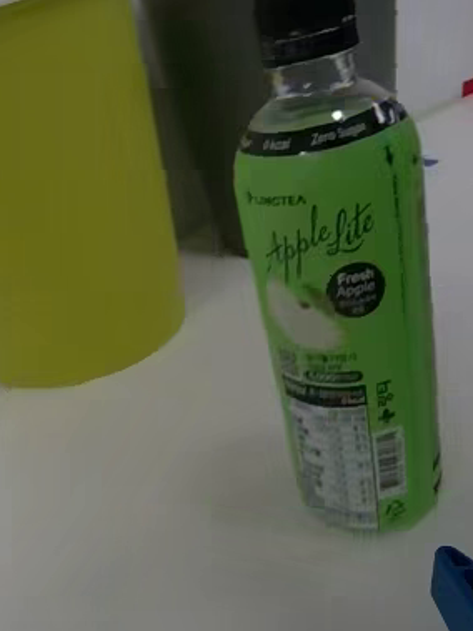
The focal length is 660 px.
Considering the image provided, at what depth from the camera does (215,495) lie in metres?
0.31

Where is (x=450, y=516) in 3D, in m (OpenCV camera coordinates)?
(0.088, 0.083, 0.268)

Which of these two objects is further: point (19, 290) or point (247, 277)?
point (247, 277)

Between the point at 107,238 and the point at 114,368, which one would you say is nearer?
the point at 107,238

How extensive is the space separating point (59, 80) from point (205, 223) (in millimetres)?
333

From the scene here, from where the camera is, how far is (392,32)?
522mm

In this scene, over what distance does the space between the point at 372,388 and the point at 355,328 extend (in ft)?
0.08

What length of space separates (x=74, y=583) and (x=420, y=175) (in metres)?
0.22

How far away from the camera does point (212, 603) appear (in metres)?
0.25

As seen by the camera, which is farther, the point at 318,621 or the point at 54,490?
the point at 54,490

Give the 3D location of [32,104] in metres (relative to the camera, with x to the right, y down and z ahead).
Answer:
(-0.110, -0.113, 0.357)

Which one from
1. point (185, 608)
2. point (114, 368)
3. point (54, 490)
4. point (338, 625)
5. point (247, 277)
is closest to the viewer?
point (338, 625)

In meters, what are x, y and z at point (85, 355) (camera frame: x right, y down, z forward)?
(-0.103, 0.027, 0.440)

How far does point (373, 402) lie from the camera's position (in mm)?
236

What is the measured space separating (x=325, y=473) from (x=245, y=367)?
0.17 meters

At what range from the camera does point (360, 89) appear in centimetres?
21.0

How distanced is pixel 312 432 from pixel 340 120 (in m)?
0.11

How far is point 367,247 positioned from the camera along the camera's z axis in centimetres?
21.1

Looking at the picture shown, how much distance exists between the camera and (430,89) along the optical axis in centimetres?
86.3

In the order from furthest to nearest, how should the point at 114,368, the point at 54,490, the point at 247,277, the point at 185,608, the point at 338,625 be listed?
the point at 247,277 > the point at 114,368 > the point at 54,490 > the point at 185,608 > the point at 338,625

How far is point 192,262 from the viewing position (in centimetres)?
60.6

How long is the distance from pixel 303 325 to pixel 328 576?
104mm

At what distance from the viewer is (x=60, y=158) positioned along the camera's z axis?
1.237 ft
